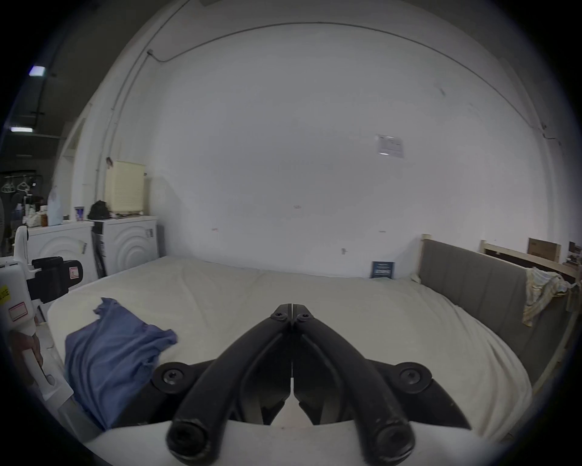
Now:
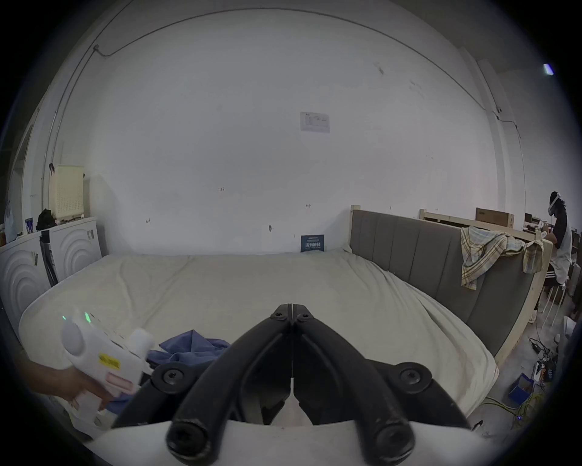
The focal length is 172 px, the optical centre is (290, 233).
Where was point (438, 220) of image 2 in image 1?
[498, 253]
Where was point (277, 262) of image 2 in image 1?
[350, 287]
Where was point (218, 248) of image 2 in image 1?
[287, 266]
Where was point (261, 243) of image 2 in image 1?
[332, 265]
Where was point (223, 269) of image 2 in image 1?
[298, 290]
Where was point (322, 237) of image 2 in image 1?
[392, 264]
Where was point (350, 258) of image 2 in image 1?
[420, 288]
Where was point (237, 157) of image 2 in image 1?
[315, 177]
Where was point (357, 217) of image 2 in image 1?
[427, 246]
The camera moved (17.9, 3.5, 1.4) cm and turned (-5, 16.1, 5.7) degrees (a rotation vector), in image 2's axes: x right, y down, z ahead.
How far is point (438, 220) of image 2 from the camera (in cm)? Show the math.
Same point in image 1: (498, 253)
Lens distortion: too large to triangulate
Depth ~ 118.0 cm
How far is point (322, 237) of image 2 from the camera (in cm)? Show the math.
Same point in image 1: (392, 264)
Lens distortion: too large to triangulate
Depth ~ 127.6 cm
